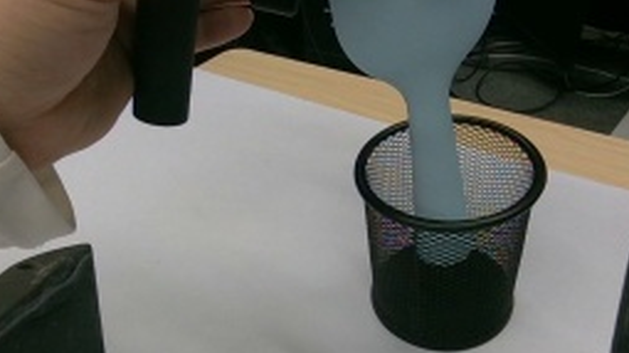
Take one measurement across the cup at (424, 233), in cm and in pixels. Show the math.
Physical size: about 7.4 cm
Edge pixels: (368, 233), (526, 233)
Size in pixels = 526 - 368 = 158 px
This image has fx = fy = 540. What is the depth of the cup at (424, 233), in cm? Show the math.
Depth = focal length * physical size / size in pixels = 540 * 7.4 / 158 = 25.3 cm
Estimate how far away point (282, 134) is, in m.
0.484
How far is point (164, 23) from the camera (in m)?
0.203
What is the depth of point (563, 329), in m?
0.297
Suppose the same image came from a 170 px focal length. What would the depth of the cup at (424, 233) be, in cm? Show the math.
Depth = focal length * physical size / size in pixels = 170 * 7.4 / 158 = 8.0 cm
